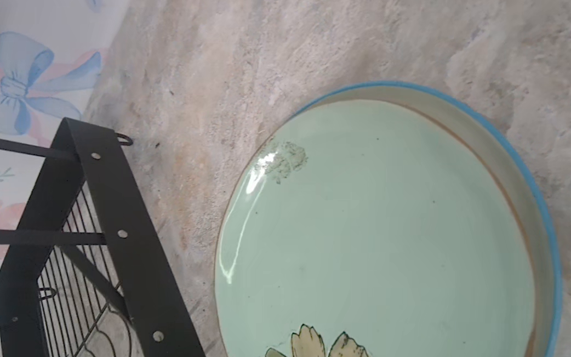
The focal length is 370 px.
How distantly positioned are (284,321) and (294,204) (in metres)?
0.07

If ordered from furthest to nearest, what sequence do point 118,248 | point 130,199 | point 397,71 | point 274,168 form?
point 130,199 > point 118,248 > point 274,168 > point 397,71

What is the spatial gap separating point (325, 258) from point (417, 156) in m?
0.08

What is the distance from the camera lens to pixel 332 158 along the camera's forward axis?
0.770ft

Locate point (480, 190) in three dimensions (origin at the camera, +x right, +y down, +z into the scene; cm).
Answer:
(8.9, 0.6, 16.8)

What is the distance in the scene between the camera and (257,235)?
0.866 feet

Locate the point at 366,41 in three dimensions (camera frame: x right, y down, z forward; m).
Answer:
(0.053, -0.083, 0.252)

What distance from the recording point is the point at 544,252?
0.15m

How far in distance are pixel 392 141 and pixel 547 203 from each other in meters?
0.08

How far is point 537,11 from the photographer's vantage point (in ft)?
0.62

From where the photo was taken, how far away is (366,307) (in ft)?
0.69

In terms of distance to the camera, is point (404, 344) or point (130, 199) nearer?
point (404, 344)

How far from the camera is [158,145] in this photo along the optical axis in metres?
0.40

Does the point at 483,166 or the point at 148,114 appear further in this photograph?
the point at 148,114

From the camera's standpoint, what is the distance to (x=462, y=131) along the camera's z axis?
177 millimetres

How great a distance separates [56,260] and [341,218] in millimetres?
425

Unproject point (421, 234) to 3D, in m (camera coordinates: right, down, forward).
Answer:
(0.073, 0.029, 0.198)

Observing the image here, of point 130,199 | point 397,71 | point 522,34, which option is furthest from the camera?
point 130,199

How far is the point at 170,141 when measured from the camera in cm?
38.4

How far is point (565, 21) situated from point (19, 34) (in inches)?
21.78

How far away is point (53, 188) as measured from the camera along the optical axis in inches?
17.41

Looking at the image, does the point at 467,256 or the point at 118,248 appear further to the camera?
the point at 118,248

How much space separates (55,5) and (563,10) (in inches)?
20.44
